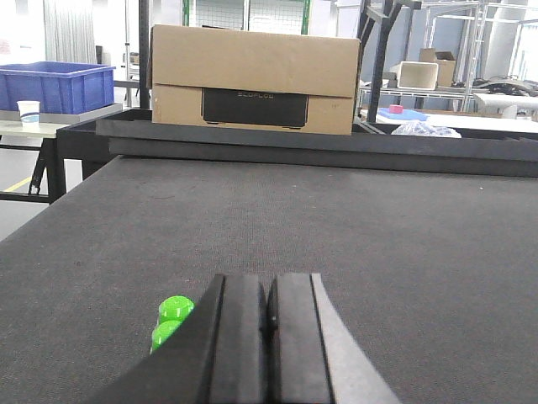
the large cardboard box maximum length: 45.3 centimetres
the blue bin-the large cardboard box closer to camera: the large cardboard box
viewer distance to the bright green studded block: 31.8 centimetres
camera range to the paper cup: 133.7 centimetres
